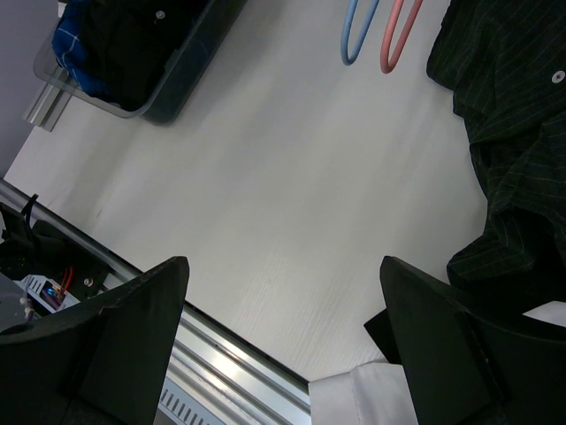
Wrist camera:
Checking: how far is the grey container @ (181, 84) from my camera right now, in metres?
Close to 0.558 m.

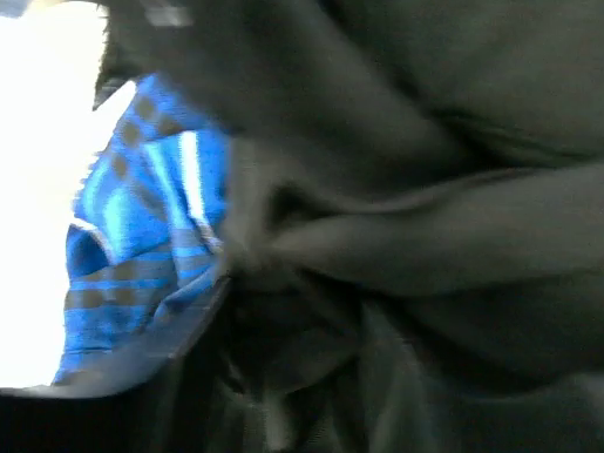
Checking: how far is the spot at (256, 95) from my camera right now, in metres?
Close to 0.124 m.

